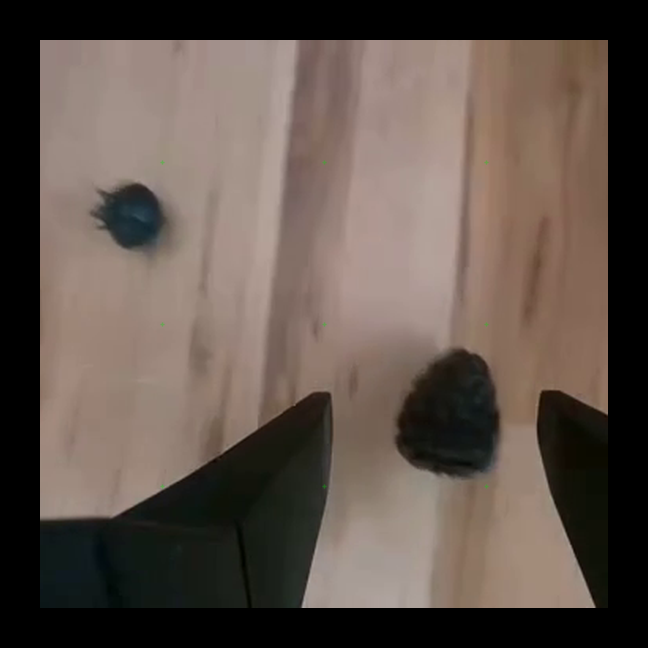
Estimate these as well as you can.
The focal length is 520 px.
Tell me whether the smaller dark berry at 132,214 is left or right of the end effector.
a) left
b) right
a
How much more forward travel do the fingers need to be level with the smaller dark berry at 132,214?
2.5 centimeters
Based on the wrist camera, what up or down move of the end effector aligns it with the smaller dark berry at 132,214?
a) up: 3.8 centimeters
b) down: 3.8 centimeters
a
